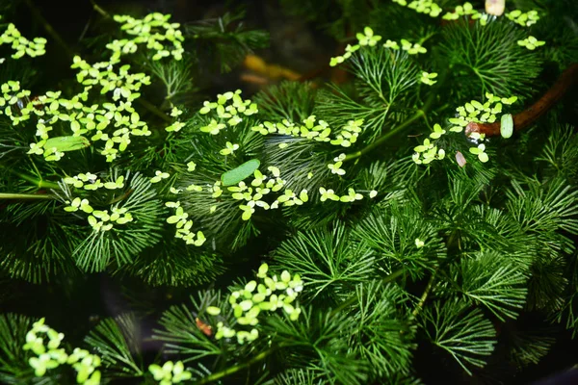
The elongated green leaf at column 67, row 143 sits 323 mm from the camera.
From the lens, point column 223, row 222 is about 318 mm away.
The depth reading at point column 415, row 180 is 334 mm.
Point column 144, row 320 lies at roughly 330 mm from the camera.
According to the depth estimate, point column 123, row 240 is 309 mm from the camera.
